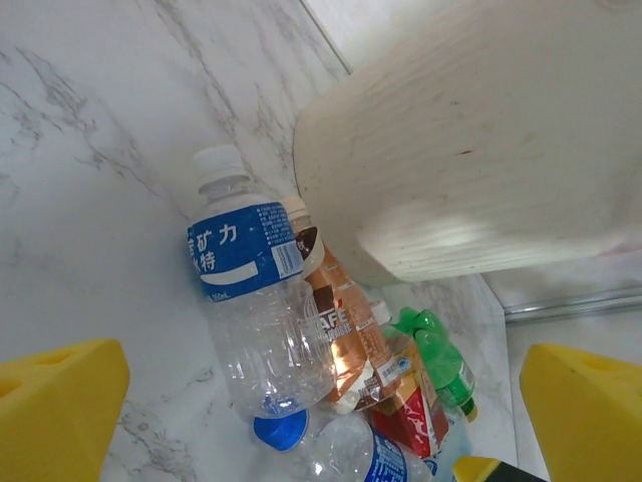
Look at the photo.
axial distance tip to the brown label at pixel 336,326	14.3 cm.
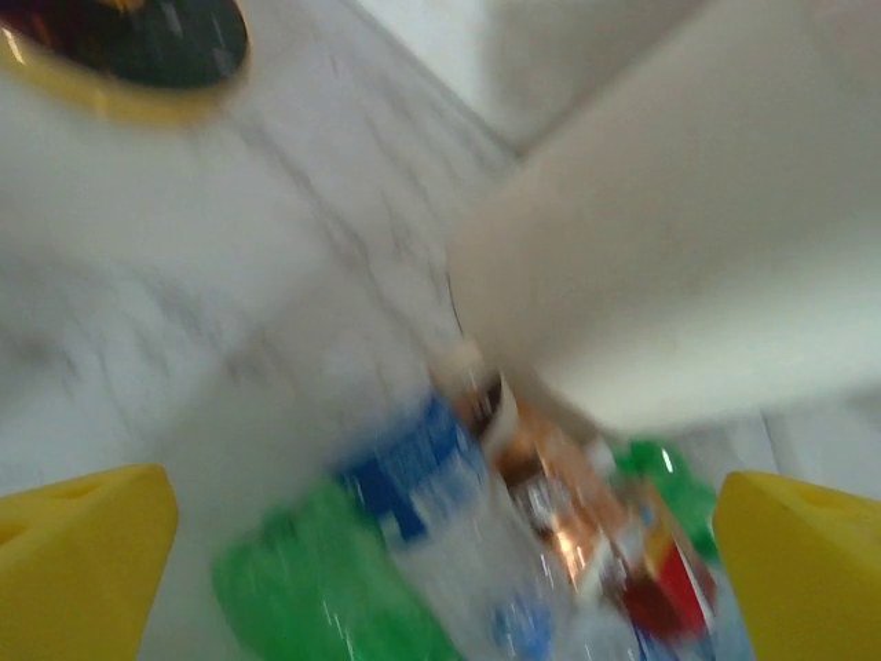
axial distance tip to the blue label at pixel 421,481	9.5 cm.
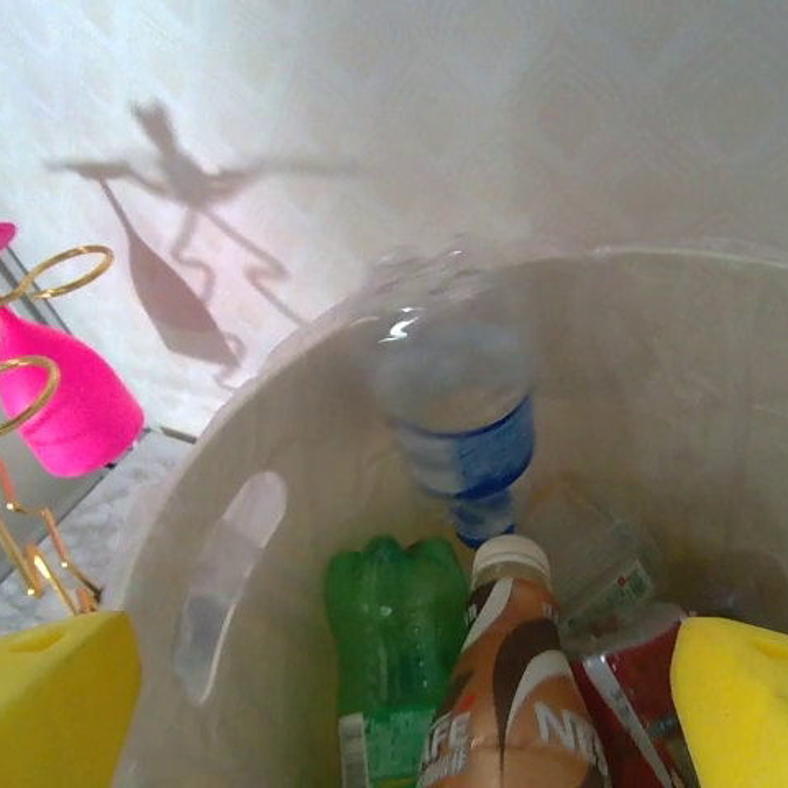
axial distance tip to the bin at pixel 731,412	17.2 cm.
